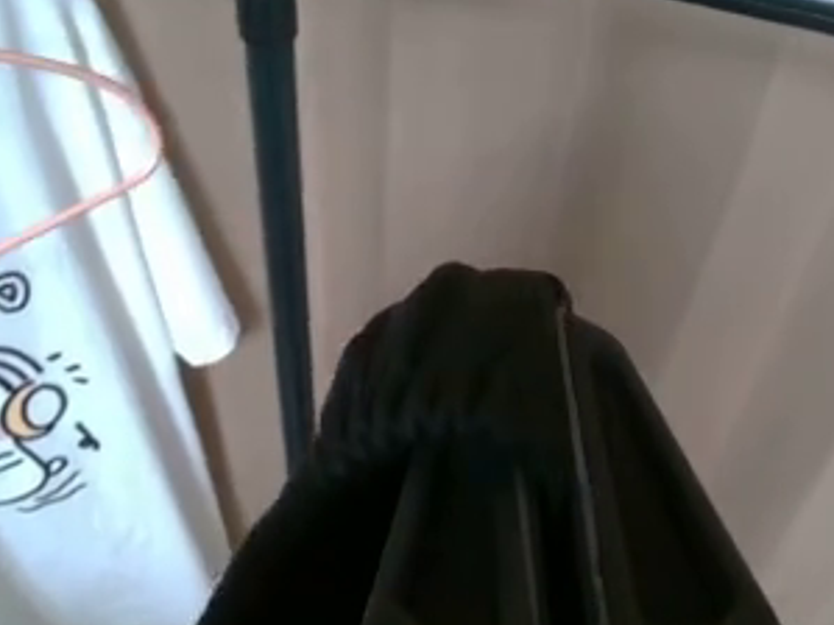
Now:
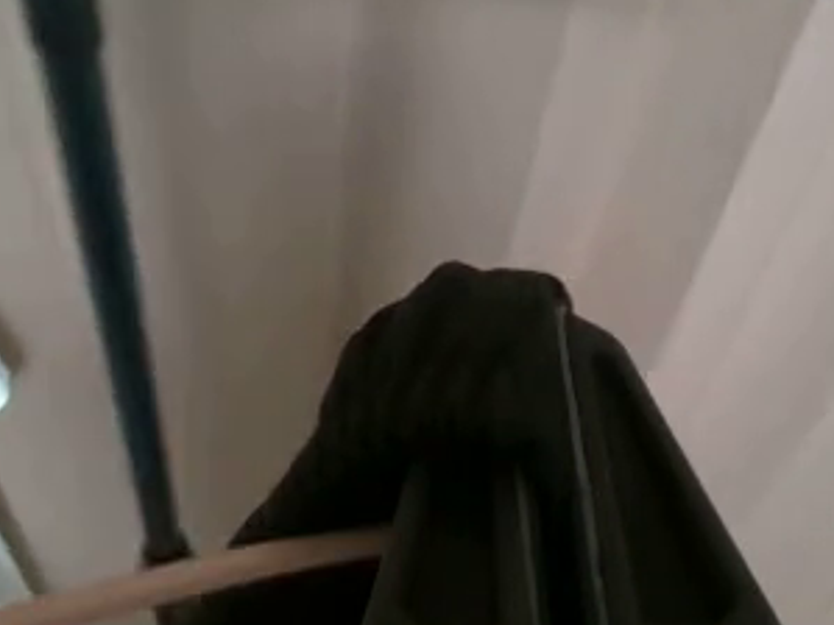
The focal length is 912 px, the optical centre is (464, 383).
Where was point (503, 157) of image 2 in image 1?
[701, 207]
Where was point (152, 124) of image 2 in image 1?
[389, 131]
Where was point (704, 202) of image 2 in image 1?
out of view
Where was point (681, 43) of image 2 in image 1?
out of view
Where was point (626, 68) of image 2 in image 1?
out of view
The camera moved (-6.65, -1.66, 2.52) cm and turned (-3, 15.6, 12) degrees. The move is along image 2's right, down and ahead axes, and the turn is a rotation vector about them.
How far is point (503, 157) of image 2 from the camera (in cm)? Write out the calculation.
In image 1: (701, 207)
Lens distortion: small
Without the rotation = (701, 207) rotated by (3, -15.6, -12) degrees = (405, 143)
Shift in x = 405 − 503 = -98 px
Pixels from centre = 405 − 464 = -59 px
Depth = (focal length × move right − pixels from centre × move ahead) / shift = (912 × (-6.65) − (-59) × 2.52) / (-98) = (-6064.8 − (-148.68)) / (-98) = -5916.12 / (-98) = 60.4 cm
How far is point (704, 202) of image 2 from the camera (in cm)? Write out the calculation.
In image 1: out of view, so can't triangulate
Depth ≈ 63.6 cm
